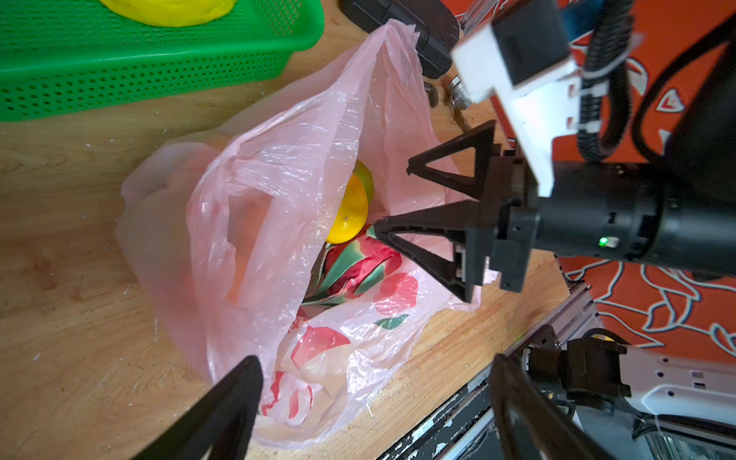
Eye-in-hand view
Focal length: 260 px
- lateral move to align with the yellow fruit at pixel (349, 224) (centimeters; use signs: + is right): -2.2
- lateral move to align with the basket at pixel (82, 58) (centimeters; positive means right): -21.5
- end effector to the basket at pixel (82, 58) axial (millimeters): 164
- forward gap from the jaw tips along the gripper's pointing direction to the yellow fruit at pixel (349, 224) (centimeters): 17.1
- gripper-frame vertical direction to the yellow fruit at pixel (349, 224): down
